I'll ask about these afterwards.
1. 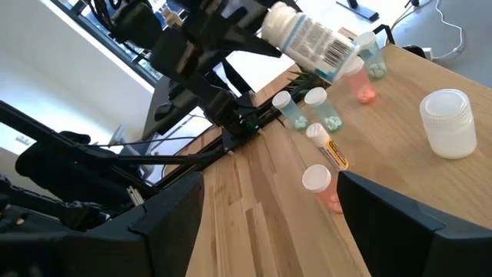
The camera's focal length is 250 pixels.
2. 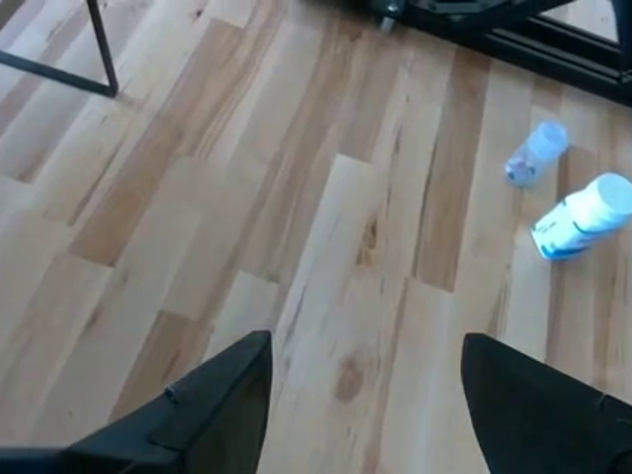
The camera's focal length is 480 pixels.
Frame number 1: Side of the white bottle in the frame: right.
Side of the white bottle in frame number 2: right.
